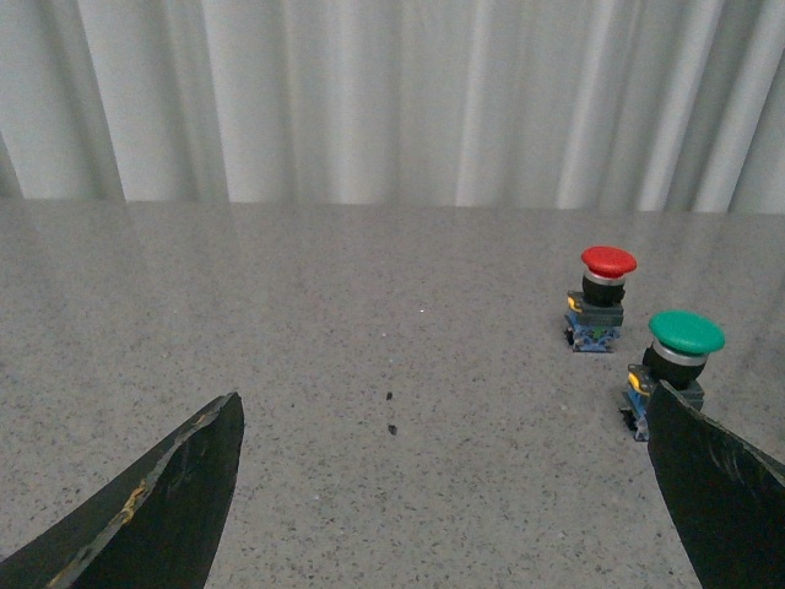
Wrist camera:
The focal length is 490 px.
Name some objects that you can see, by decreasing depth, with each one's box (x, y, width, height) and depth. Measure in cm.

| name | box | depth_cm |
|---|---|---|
| red push button | [581, 245, 56, 34] | 34.9 |
| green push button | [649, 310, 76, 46] | 26.9 |

